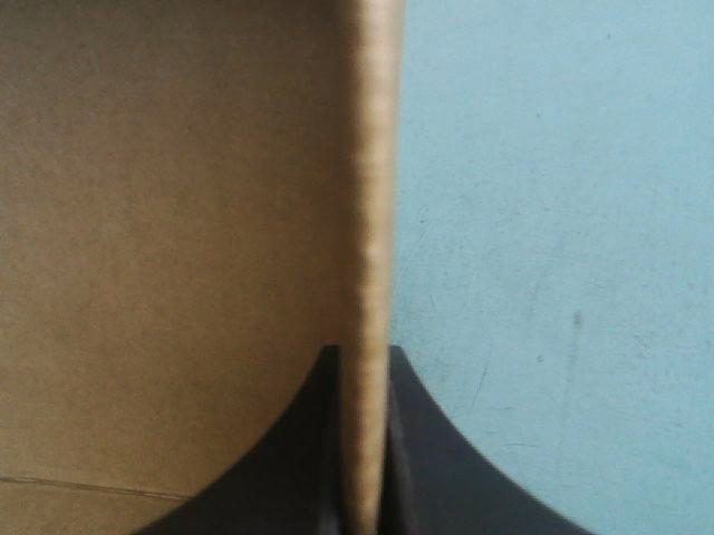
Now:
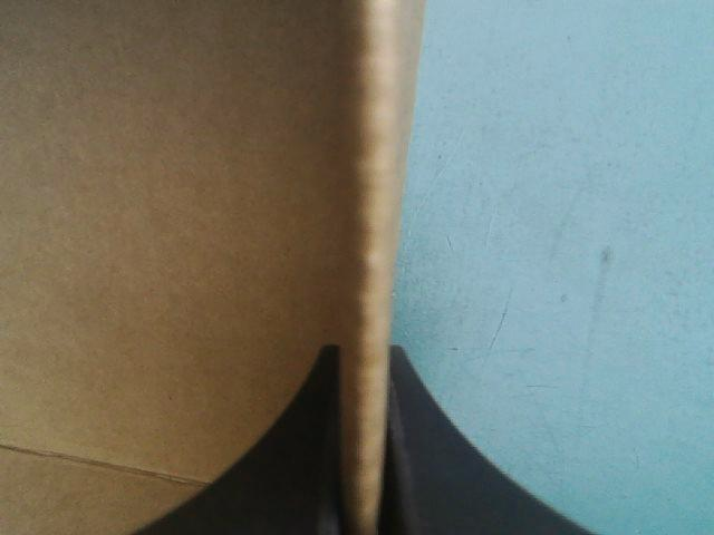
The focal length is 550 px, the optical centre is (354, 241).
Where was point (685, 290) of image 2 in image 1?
[653, 352]
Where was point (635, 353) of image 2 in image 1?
[608, 414]
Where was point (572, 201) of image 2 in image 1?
[546, 266]
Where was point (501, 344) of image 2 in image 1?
[481, 404]
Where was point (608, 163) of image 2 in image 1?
[578, 231]
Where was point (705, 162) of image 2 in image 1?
[666, 232]
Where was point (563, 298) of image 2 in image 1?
[539, 358]
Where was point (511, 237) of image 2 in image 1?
[489, 299]
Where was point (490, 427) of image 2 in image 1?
hidden
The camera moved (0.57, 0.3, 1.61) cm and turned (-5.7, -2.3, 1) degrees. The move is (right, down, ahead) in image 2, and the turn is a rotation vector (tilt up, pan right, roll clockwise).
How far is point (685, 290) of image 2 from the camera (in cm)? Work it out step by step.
Match in image 1: (653, 352)
Lens distortion: small
With the camera's turn undone = (653, 352) rotated by (5.7, 2.3, -1) degrees = (679, 292)
Disparity in x = 679 - 685 = -6 px, too small to triangulate
Depth by eye ≈ 33.5 cm
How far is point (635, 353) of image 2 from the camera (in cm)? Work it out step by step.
Match in image 1: (608, 414)
Lens distortion: small
With the camera's turn undone = (608, 414) rotated by (5.7, 2.3, -1) degrees = (631, 354)
Disparity in x = 631 - 635 = -4 px, too small to triangulate
Depth by eye ≈ 33.0 cm
